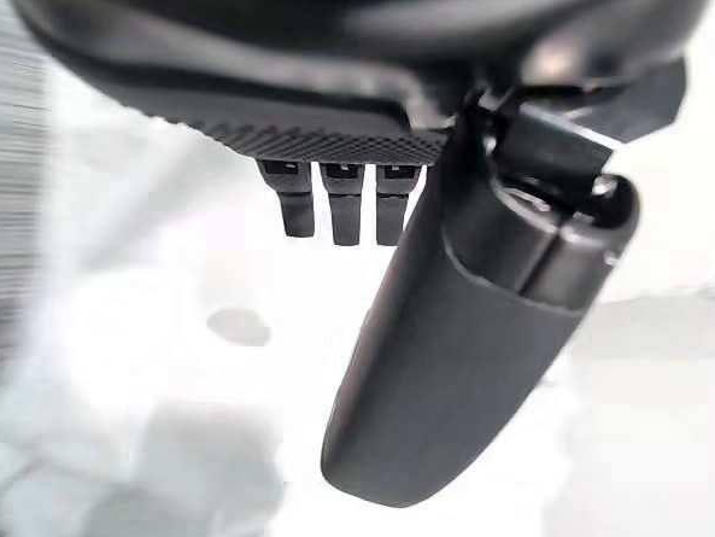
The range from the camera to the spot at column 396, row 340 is 59 millimetres.
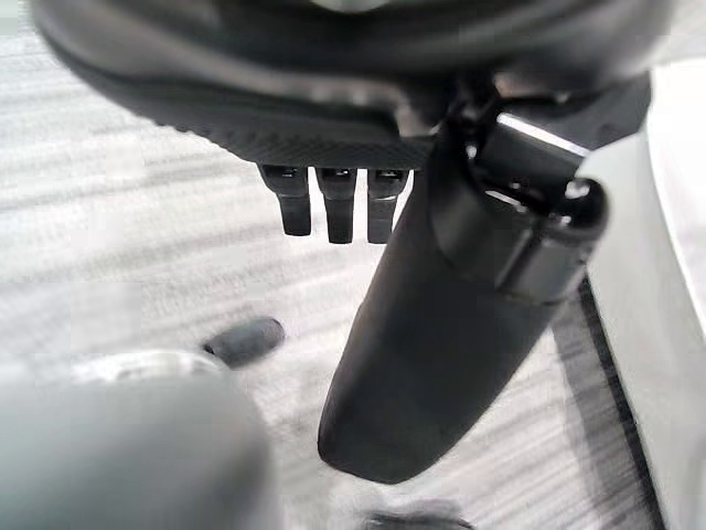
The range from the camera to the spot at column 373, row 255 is 638 millimetres.
